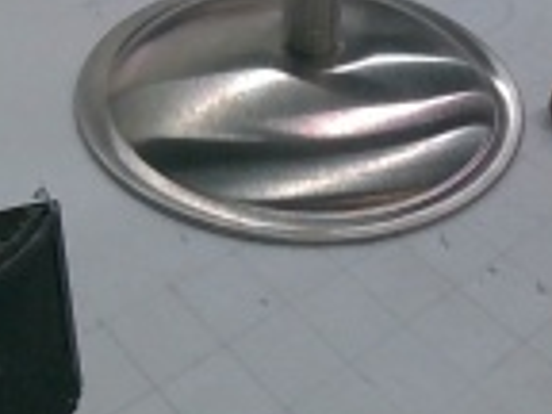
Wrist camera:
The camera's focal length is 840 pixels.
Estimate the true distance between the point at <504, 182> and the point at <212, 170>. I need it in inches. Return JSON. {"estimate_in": 3.5}
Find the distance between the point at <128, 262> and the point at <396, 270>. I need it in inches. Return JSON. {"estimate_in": 2.8}
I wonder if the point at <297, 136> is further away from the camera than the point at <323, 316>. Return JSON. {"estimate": true}
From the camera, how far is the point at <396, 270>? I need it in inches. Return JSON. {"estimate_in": 9.0}
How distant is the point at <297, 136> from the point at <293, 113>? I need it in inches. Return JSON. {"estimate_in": 0.4}
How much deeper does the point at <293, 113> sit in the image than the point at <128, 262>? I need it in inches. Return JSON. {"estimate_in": 1.7}
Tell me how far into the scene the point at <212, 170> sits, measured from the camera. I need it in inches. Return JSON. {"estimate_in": 9.9}
